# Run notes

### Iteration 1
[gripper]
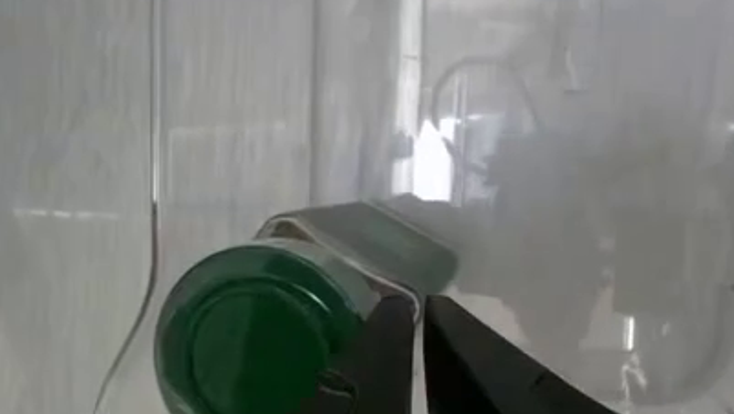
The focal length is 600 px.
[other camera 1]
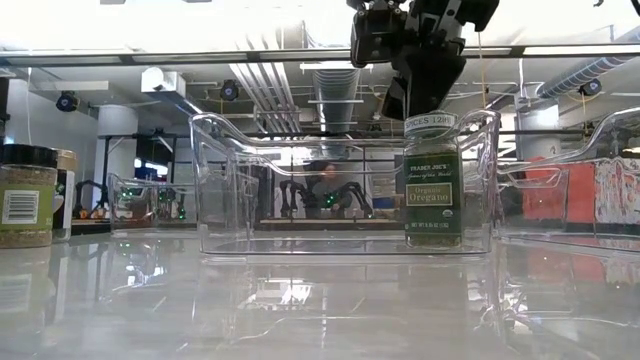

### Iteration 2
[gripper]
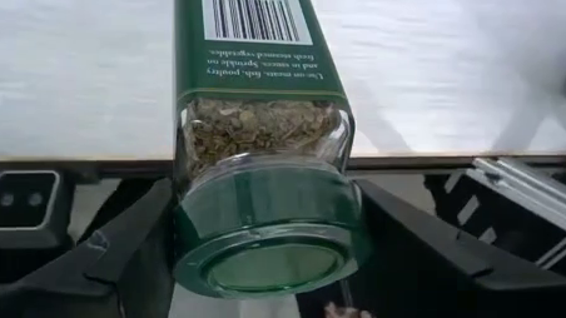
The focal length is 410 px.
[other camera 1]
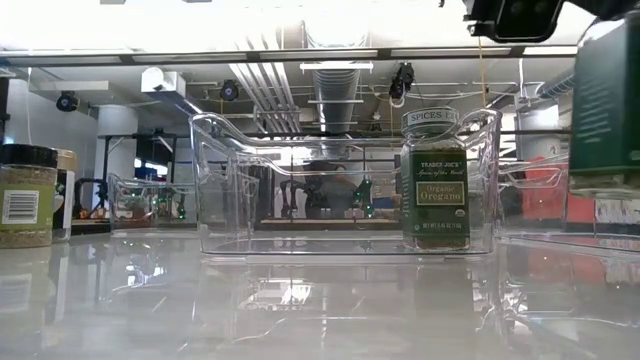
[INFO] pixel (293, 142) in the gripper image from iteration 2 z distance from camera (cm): 9.7
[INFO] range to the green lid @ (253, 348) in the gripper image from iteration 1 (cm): 11.3
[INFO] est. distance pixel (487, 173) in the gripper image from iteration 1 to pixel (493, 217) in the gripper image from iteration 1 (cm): 1.5
